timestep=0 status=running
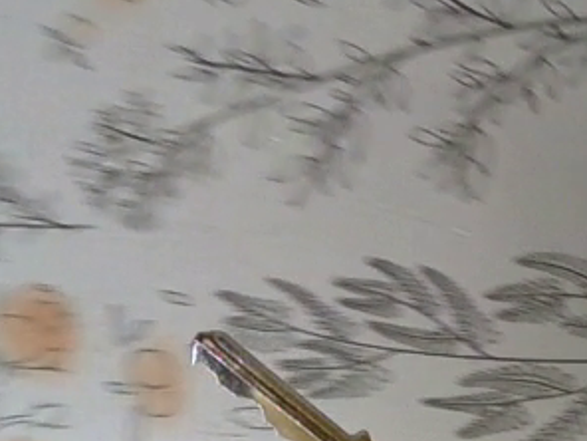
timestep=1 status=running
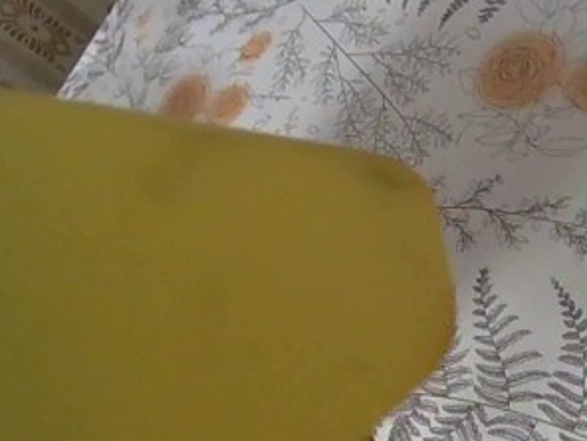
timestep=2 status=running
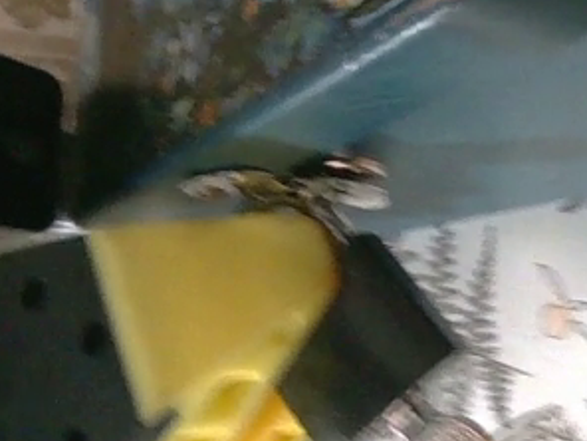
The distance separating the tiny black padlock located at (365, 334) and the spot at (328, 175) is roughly 2.7 centimetres.
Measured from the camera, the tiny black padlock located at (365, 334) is 12.8 centimetres away.
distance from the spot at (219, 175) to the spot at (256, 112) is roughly 3.0 centimetres
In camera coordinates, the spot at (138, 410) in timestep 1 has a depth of 4.4 centimetres.
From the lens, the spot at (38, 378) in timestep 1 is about 4.0 centimetres away.
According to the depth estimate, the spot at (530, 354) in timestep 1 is 26.0 centimetres from the camera.
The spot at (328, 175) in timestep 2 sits 12.8 centimetres from the camera.
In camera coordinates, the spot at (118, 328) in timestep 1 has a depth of 4.4 centimetres.
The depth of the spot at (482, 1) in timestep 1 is 35.5 centimetres.
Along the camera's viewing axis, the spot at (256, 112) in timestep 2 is 10.0 centimetres out.
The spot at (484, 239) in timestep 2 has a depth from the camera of 19.1 centimetres.
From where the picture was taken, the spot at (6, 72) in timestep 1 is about 63.4 centimetres away.
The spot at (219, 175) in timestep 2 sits 12.8 centimetres from the camera.
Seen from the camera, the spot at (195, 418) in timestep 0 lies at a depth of 14.8 centimetres.
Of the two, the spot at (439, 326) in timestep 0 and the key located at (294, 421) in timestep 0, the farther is the spot at (439, 326) in timestep 0.
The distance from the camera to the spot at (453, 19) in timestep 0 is 12.8 centimetres.
